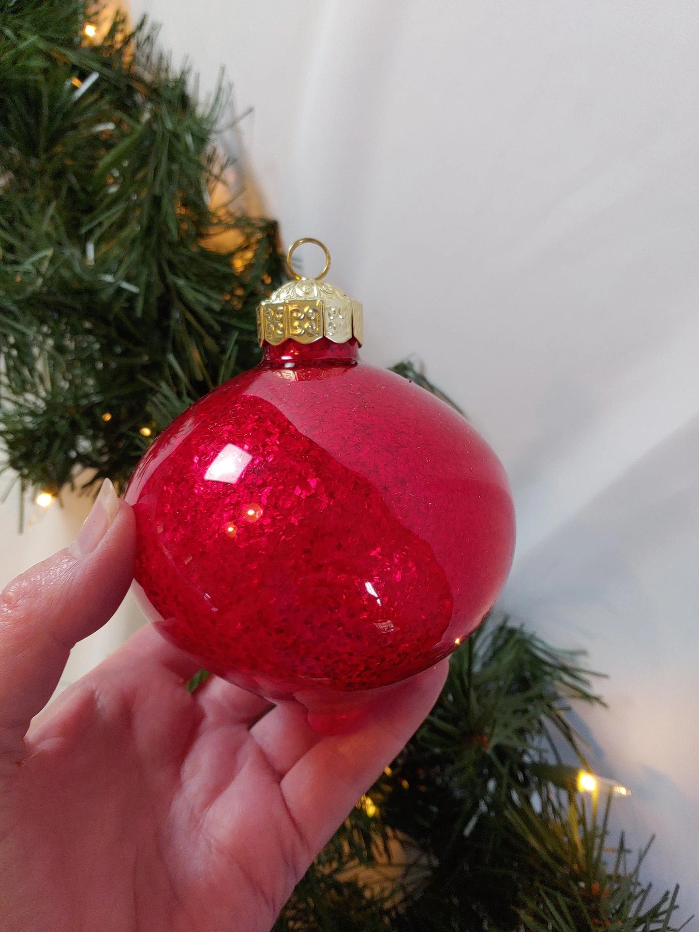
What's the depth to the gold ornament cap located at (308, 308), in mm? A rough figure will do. 153
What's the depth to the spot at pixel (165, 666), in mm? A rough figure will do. 218
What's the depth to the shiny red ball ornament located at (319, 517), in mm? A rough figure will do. 124
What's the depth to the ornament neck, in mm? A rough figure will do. 155
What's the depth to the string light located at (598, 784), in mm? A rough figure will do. 209
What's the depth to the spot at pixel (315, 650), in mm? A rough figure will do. 126
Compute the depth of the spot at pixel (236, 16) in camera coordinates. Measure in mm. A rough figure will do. 216
